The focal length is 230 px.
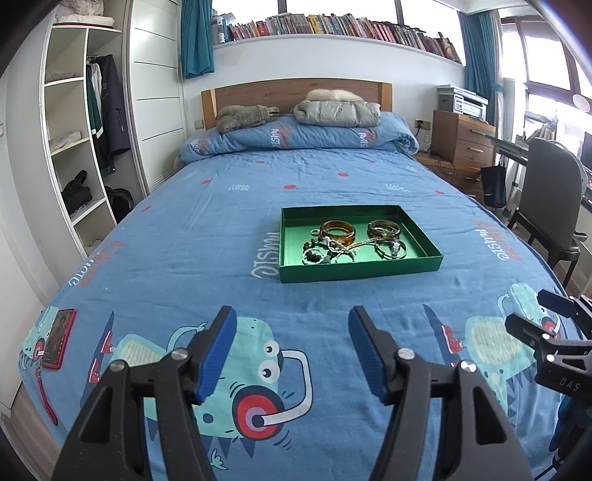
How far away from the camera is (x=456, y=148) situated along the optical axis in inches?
52.04

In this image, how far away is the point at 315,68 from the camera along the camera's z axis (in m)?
1.382

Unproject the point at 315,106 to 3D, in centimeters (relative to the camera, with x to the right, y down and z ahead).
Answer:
(13.7, -87.6, 118.7)

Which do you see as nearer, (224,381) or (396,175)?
(224,381)

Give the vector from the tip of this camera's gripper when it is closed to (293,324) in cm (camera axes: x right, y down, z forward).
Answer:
(0.2, 7.1, 17.6)

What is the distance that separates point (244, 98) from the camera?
1.505 m

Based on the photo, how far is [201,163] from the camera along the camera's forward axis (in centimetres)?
120.5

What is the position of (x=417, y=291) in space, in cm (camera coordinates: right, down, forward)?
(20.6, 6.9, 33.0)

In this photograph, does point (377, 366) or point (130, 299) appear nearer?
point (377, 366)

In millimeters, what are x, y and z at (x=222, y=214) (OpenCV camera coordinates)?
(-193, -97, 599)

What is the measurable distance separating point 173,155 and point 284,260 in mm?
1663

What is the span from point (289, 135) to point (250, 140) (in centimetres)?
24.3

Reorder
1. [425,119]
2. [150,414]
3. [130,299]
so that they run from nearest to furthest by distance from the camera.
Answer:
1. [150,414]
2. [130,299]
3. [425,119]

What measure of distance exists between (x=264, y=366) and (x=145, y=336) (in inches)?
7.95

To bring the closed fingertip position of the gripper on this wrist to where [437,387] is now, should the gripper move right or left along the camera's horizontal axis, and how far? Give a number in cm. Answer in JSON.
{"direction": "right", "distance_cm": 5.2}

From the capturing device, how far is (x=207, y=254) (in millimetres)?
450

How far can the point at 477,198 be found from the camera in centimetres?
151.0

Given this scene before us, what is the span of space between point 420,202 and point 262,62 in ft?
5.470

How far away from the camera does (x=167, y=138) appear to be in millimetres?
1408

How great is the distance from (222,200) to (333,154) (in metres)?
0.747

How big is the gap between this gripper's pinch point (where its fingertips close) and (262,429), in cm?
18.0

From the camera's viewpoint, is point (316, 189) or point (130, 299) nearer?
point (130, 299)

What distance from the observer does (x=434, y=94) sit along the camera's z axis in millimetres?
1388

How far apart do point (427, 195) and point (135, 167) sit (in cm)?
162.4

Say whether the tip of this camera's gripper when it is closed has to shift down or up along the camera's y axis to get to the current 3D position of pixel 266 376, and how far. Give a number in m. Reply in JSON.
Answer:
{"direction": "down", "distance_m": 0.122}

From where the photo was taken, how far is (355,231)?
46.2cm

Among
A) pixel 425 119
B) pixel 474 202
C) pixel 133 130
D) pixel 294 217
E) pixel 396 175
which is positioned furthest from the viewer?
pixel 425 119
